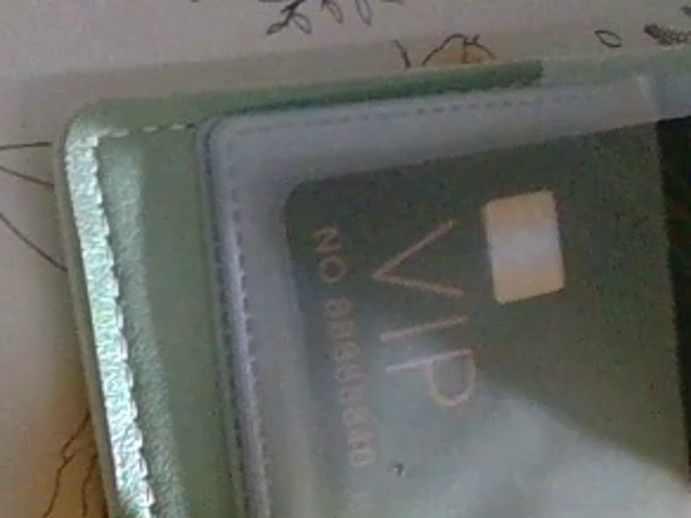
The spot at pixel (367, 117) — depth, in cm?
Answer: 9.5 cm.
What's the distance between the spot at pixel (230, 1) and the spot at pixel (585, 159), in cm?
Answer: 4.4 cm.
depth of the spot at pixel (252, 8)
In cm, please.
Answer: 10.1 cm.
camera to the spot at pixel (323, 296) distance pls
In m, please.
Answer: 0.093 m.
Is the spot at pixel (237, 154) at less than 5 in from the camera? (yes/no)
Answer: Yes.
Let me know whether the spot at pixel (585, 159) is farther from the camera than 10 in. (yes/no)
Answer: No.
